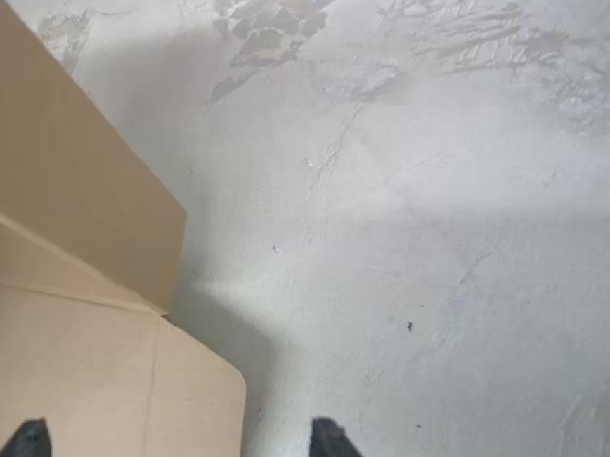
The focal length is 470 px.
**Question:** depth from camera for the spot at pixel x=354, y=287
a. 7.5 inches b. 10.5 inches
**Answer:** b

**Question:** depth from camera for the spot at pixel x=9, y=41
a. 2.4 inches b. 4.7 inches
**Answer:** b

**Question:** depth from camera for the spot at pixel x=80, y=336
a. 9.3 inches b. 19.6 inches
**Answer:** a

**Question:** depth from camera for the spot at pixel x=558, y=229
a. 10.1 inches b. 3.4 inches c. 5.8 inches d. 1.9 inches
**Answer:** a

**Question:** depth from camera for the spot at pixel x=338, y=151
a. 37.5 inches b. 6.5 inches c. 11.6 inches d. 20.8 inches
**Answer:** c

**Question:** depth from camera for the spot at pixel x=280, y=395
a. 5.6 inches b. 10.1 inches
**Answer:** b

